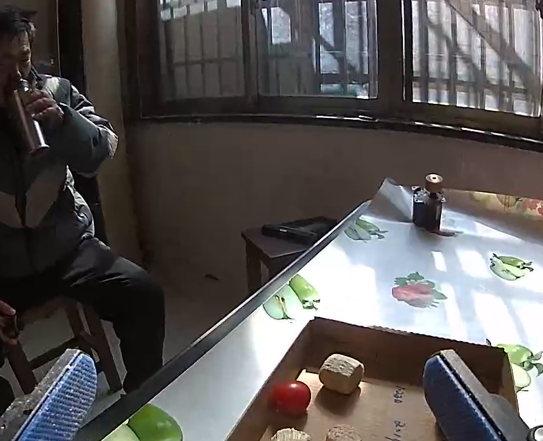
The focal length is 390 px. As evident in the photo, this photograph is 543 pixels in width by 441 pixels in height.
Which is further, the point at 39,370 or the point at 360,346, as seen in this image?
the point at 39,370

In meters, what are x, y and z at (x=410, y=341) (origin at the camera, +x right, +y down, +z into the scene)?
(0.133, 0.114, 0.341)

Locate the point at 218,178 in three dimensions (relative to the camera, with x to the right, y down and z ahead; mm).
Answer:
(-238, -189, 1758)

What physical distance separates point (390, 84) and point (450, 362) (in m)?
1.501

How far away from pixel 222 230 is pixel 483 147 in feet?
3.941

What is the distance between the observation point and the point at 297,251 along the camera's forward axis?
1.236 m

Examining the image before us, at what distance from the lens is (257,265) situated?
136.4 centimetres

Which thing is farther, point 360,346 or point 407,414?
point 360,346

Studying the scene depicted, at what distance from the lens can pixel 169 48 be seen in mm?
1884

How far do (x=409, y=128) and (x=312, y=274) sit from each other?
39.18 inches

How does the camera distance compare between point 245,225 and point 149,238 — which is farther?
point 149,238

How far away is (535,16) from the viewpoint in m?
1.033

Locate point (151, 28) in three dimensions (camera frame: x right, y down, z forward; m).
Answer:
(-0.640, -1.043, 1.855)

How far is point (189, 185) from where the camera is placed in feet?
6.068

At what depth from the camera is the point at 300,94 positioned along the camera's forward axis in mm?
1637

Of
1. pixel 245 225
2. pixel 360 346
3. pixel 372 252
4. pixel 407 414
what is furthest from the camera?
pixel 245 225

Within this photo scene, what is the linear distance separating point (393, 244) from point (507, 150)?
0.835 m

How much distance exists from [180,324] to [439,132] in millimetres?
1316

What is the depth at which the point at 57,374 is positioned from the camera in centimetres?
8.5

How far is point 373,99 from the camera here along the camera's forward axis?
1.466 m

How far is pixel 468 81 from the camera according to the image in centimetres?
127.2

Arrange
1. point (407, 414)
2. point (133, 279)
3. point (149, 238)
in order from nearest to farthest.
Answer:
point (407, 414) → point (133, 279) → point (149, 238)

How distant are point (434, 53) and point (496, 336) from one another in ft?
4.129
